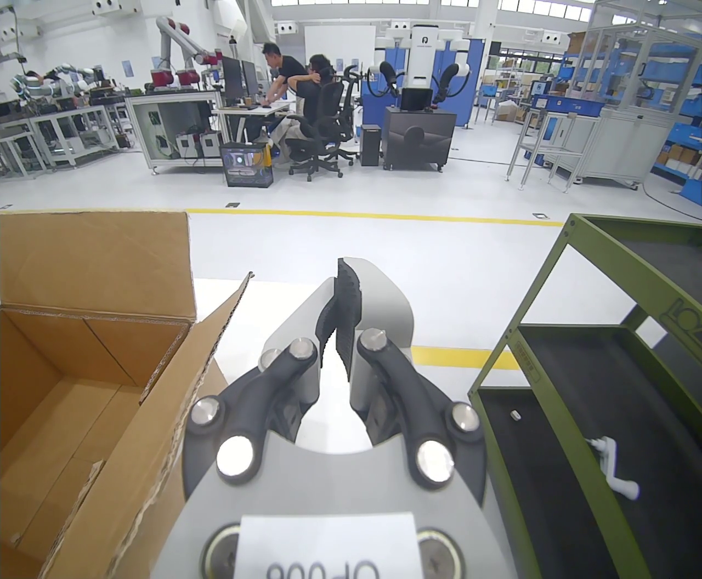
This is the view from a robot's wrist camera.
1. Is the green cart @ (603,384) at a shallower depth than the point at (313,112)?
Yes.
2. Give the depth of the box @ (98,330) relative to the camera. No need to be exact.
Roughly 31 centimetres.
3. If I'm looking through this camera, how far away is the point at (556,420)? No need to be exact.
Roughly 53 centimetres.
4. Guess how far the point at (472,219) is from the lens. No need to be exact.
Roughly 227 centimetres.
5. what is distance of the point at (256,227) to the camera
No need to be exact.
Roughly 214 centimetres.
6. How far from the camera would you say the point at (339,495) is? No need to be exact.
Roughly 5 centimetres.
